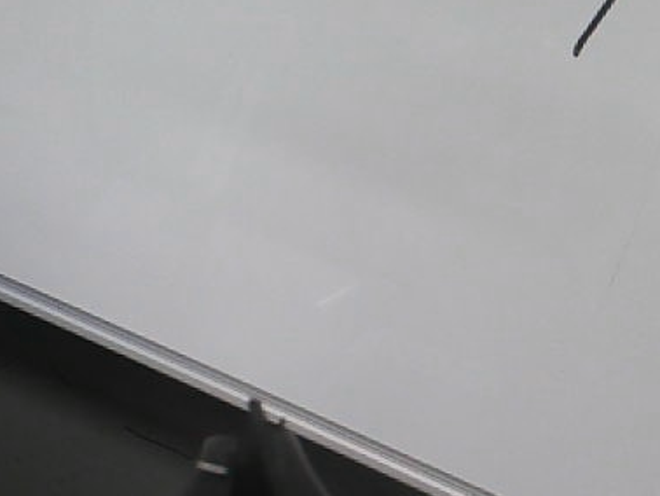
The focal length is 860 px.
The distance between the camera and the spot at column 397, row 154 comes out to 43.0 centimeters.
The distance between the camera and the spot at column 559, row 454 comes out to 46.7 centimeters.
The distance between the camera and the spot at column 584, row 343 comes out to 44.3 centimeters.
The distance between the camera and the spot at column 245, row 486 comes out to 9.5 centimeters.
The distance between the camera and the spot at column 404, row 323 comes out to 46.3 centimeters.
The distance between the camera and the spot at column 21, row 210 comes out to 49.6 centimeters.
Measured from the camera, the spot at column 414, row 346 is 46.6 centimeters away.
